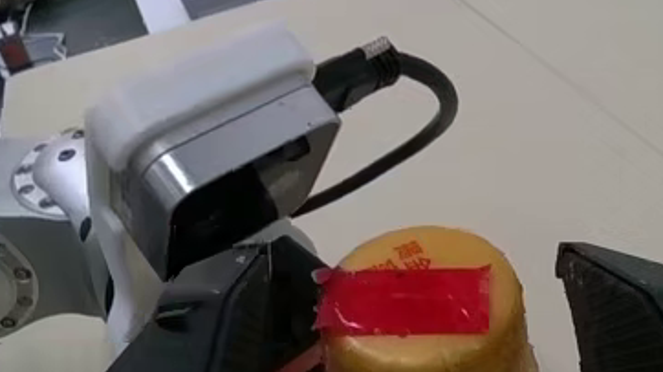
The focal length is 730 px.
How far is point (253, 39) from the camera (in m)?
0.138
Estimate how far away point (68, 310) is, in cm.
22.8
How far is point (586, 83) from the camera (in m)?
0.467
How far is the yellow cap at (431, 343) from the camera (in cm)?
9.4
